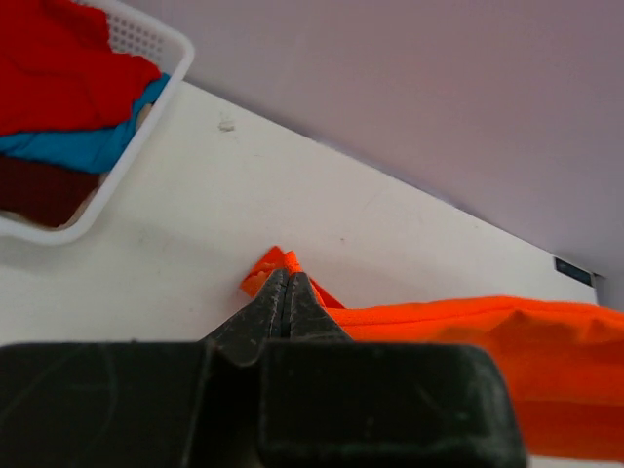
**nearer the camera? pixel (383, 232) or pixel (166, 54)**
pixel (166, 54)

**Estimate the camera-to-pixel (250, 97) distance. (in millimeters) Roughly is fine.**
approx. 642 millimeters

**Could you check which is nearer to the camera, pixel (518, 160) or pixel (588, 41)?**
pixel (588, 41)

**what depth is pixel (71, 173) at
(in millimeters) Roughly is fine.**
approx. 459 millimeters

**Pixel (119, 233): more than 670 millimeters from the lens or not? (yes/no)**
no

